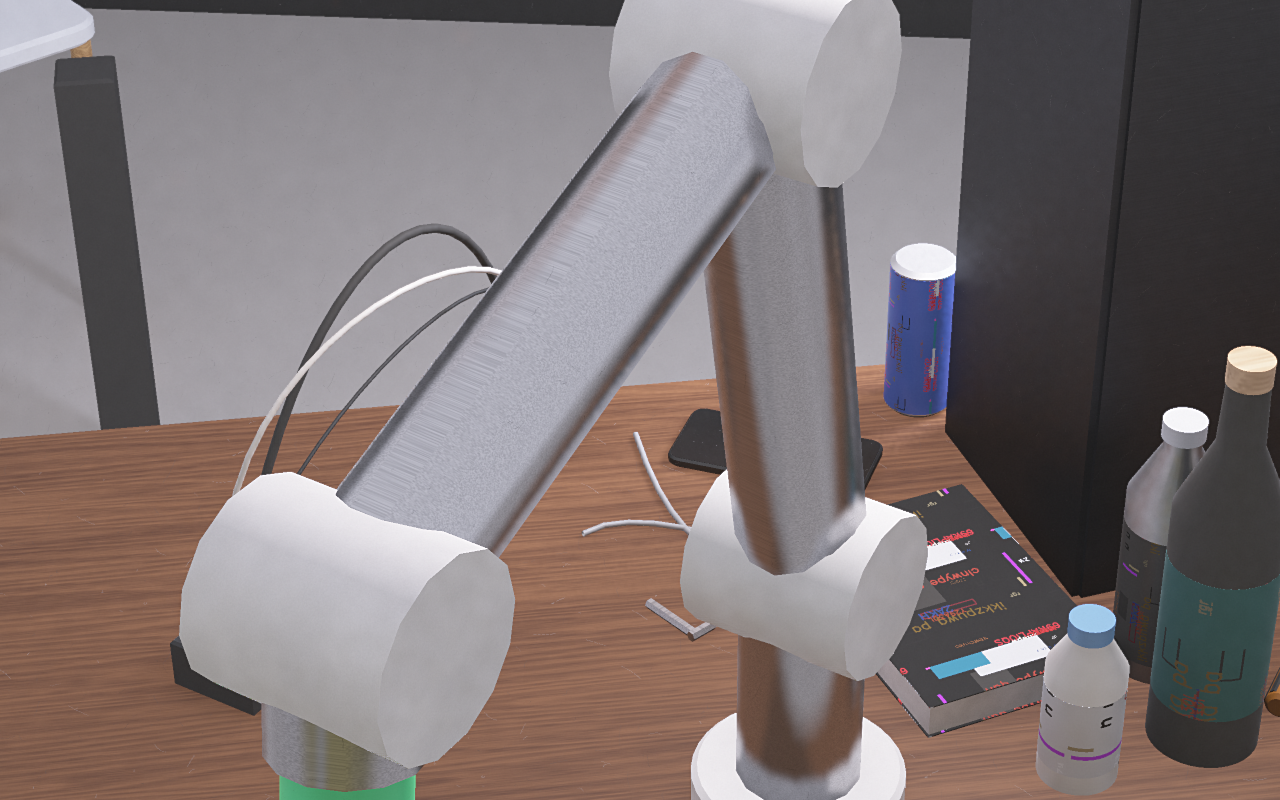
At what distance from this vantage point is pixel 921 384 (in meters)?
2.19

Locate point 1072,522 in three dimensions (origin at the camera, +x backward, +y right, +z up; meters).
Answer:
(-1.988, 0.310, -0.088)

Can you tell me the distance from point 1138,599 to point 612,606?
377 mm

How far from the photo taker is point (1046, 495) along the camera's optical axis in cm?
202.4

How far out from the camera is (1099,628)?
1779 mm

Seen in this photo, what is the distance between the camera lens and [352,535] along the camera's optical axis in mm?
1268

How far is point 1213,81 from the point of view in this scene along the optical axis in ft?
5.92

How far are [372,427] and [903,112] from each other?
231.9 cm

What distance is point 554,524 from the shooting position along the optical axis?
82.40 inches

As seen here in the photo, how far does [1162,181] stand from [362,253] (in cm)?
232.3

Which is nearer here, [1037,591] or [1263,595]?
[1263,595]

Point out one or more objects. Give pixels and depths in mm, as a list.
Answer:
- bottle [1083,705]: 1794 mm
- can [919,329]: 2160 mm

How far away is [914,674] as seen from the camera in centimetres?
190.0

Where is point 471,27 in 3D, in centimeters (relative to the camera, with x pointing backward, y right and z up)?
(-464.9, -28.2, 62.4)

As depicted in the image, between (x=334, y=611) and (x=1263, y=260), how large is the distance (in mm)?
883

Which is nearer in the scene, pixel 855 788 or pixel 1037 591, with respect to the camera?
pixel 855 788

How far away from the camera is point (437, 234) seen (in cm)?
407.5

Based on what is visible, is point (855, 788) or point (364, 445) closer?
point (855, 788)
